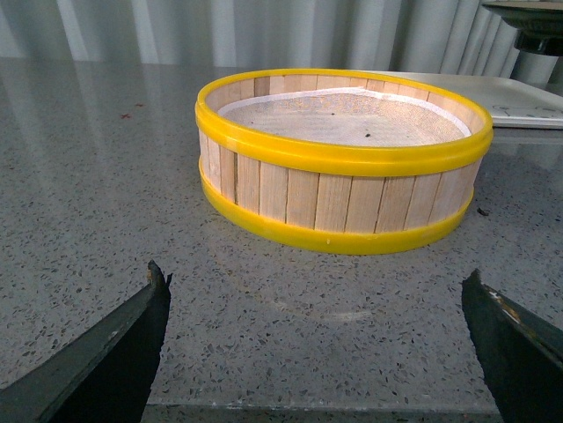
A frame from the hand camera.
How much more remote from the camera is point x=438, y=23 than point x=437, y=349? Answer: 20.0 inches
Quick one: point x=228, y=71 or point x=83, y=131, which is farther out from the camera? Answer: point x=228, y=71
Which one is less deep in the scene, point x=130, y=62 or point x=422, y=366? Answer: point x=422, y=366
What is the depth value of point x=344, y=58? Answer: 29.0 inches
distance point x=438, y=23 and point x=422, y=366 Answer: 28.2 inches
